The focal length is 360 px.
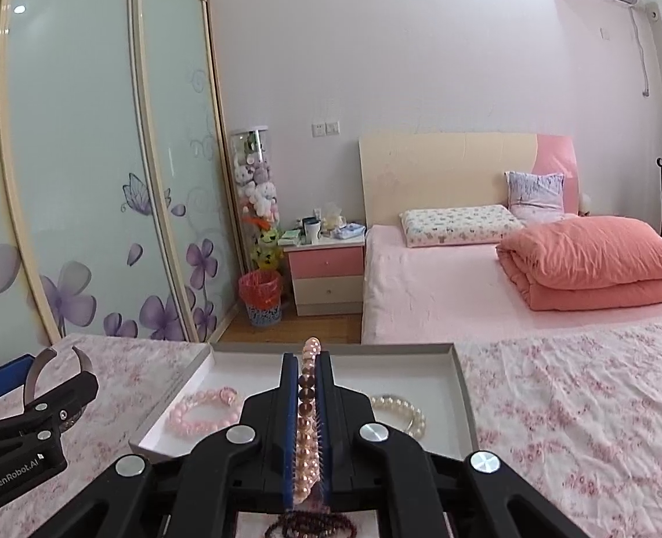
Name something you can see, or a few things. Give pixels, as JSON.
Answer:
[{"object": "pink pearl bracelet", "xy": [307, 443]}, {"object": "dark red bead bracelet", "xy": [310, 533]}]

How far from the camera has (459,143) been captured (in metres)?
2.017

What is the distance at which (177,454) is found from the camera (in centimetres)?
30.7

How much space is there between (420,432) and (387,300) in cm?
100.3

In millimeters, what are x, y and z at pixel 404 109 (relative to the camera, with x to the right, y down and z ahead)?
(466, -990, 2046)

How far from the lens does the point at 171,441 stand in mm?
324

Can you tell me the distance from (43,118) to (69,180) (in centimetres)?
25.0

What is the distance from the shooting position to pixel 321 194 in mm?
2282

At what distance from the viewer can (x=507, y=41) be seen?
1793 mm

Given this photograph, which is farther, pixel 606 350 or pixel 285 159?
pixel 285 159

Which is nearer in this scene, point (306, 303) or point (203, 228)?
point (203, 228)

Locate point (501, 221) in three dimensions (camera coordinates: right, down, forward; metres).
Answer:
(0.920, -0.255, 1.763)

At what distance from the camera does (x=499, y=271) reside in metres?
1.420

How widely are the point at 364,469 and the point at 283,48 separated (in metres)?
2.433

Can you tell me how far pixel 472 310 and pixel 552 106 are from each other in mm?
1754

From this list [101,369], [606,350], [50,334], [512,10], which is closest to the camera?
[606,350]

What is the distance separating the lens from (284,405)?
8.8cm

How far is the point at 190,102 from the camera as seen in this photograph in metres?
1.783
